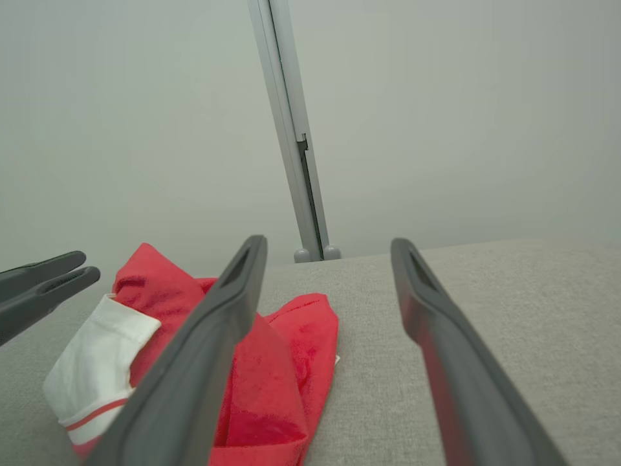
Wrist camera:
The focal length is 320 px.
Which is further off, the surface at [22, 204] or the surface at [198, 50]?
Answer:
The surface at [22, 204].
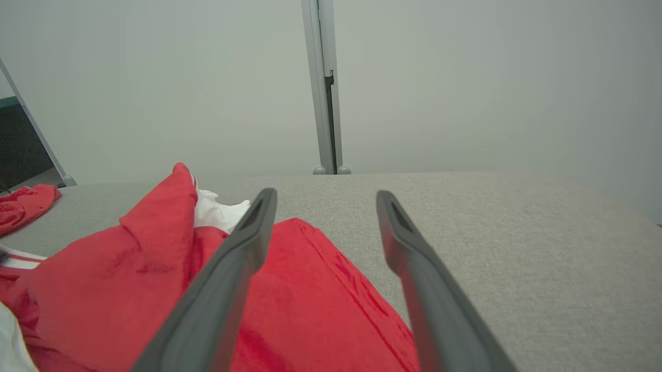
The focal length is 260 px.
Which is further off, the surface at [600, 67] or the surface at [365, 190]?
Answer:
The surface at [600, 67].
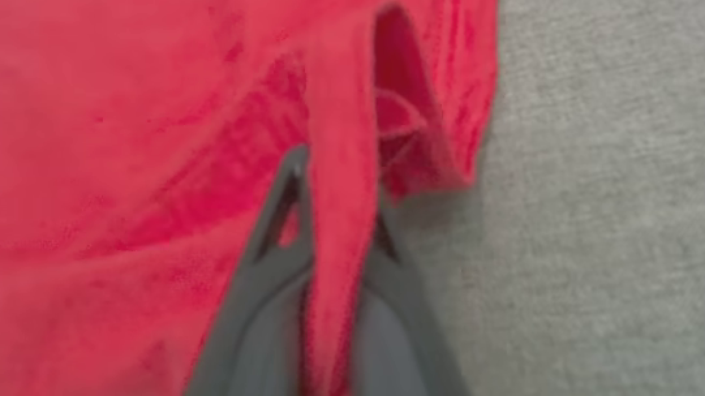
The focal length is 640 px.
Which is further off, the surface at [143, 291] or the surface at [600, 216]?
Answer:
The surface at [143, 291].
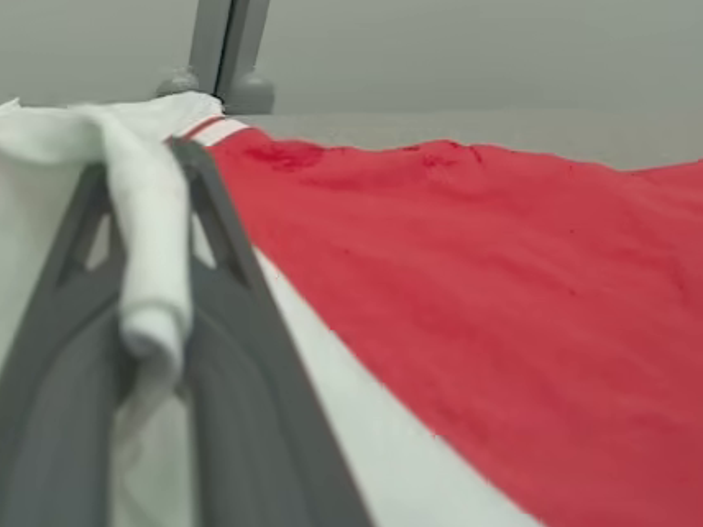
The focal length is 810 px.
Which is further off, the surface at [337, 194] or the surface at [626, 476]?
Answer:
The surface at [337, 194].
